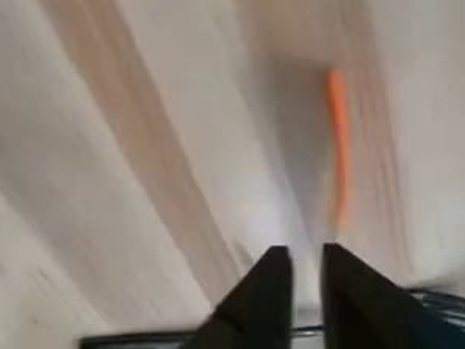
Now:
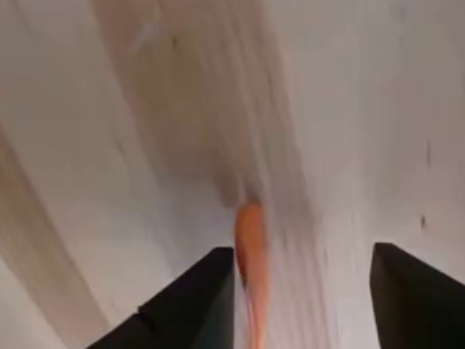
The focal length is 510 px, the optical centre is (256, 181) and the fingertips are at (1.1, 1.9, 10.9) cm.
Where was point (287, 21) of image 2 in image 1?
out of view
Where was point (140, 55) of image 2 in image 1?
out of view
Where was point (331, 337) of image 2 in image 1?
[404, 205]
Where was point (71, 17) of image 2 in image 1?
out of view
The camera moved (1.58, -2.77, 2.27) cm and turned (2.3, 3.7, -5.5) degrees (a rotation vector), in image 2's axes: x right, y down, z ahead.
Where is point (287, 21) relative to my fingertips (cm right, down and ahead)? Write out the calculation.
Match in image 1: out of view, so can't triangulate
Depth by eye ≈ 9.4 cm
Right of the camera = (x - centre x) × depth / focal length = (287 - 256) × 9.4 / 510 = 0.6 cm
Down from the camera = (y - centre y) × depth / focal length = (21 - 181) × 9.4 / 510 = -2.9 cm
From the fingertips = (right, down, depth) - fingertips = (0.6, -2.9, 9.4) - (1.1, 1.9, 10.9) = (-0.5, -4.8, -1.5) cm
Is that point where the fingertips would close? no
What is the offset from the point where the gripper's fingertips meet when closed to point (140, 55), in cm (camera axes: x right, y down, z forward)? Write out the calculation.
Match in image 1: out of view, so can't triangulate
Depth by eye ≈ 9.8 cm
Right of the camera = (x - centre x) × depth / focal length = (140 - 256) × 9.8 / 510 = -2.2 cm
Down from the camera = (y - centre y) × depth / focal length = (55 - 181) × 9.8 / 510 = -2.4 cm
From the fingertips = (right, down, depth) - fingertips = (-2.2, -2.4, 9.8) - (1.1, 1.9, 10.9) = (-3.3, -4.3, -1.1) cm
Is that point where the fingertips would close? no
